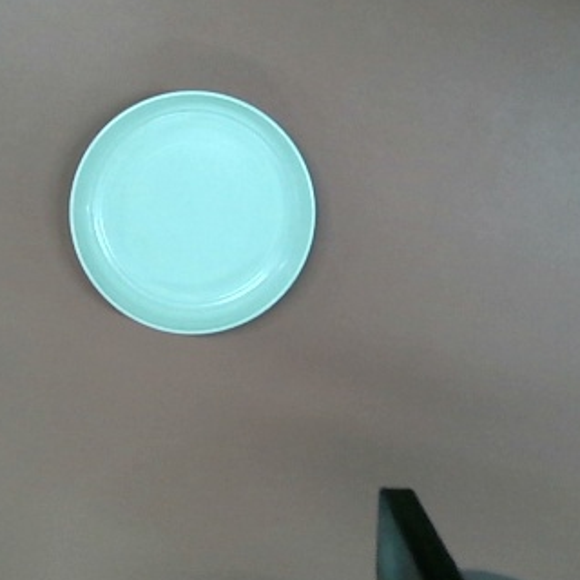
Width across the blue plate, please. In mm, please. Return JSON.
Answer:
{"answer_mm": 199}
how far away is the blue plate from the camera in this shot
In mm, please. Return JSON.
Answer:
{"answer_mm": 587}
